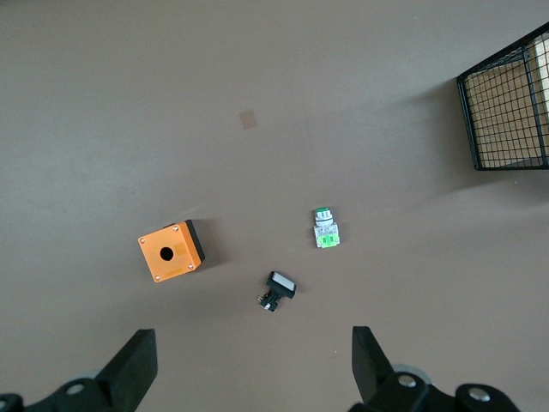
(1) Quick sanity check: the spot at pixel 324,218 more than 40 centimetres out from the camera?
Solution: Yes.
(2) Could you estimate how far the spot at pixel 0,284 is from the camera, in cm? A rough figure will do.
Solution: 60 centimetres.
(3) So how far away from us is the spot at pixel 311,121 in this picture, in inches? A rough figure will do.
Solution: 22 inches.
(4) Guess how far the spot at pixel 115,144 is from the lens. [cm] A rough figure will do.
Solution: 56 centimetres.
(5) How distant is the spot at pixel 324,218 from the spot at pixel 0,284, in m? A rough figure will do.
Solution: 0.59 metres.
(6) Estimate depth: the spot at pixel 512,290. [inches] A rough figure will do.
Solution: 22 inches.
